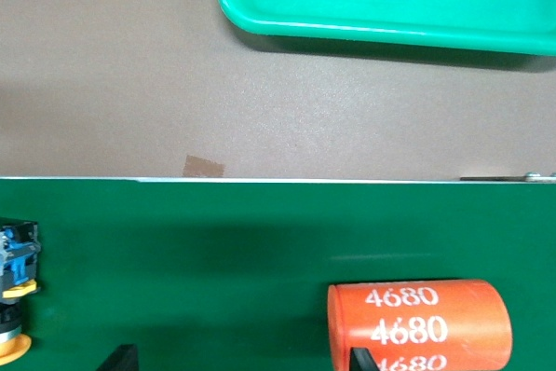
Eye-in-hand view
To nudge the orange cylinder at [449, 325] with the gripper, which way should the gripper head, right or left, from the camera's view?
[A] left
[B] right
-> [B]
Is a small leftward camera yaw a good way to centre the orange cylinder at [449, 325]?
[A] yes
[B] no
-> [B]
